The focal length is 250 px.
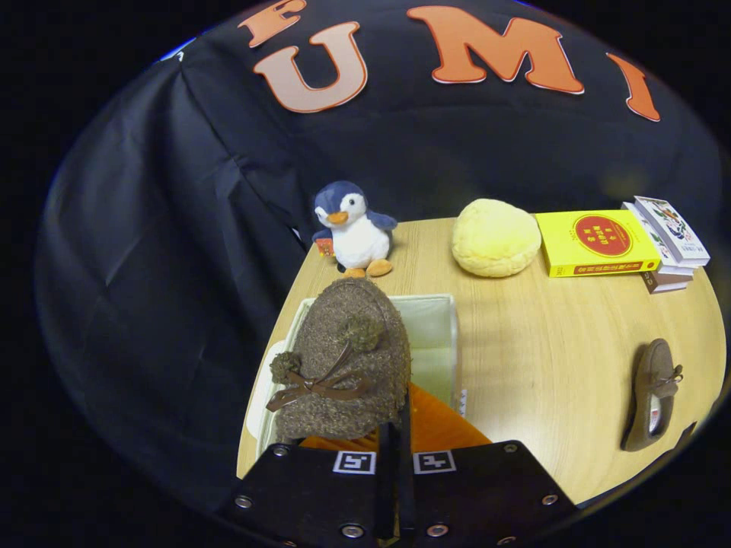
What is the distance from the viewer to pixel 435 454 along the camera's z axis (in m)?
0.06

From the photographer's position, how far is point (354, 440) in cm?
8.2

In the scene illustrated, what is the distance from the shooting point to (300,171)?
739 mm

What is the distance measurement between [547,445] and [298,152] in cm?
97.2

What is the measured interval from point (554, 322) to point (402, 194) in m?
0.55

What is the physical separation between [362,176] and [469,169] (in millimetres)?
302

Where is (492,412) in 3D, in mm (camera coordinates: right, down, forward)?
(176, 229, 273)

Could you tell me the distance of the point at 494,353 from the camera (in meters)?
0.34

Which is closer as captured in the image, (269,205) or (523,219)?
(523,219)

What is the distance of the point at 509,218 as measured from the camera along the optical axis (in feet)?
1.21

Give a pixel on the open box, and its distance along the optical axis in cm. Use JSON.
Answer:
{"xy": [434, 334], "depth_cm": 30.4}

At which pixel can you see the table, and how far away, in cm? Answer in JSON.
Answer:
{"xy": [550, 358], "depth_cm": 28.9}

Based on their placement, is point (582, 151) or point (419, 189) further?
point (419, 189)

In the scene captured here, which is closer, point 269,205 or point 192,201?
point 192,201

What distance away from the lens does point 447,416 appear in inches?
3.65

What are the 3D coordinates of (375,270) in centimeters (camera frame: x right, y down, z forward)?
(2.0, -0.8, 52.3)

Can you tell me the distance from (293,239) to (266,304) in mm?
292

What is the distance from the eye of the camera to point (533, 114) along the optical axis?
0.34m

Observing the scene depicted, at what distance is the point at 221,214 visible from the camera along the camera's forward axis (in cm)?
72.6
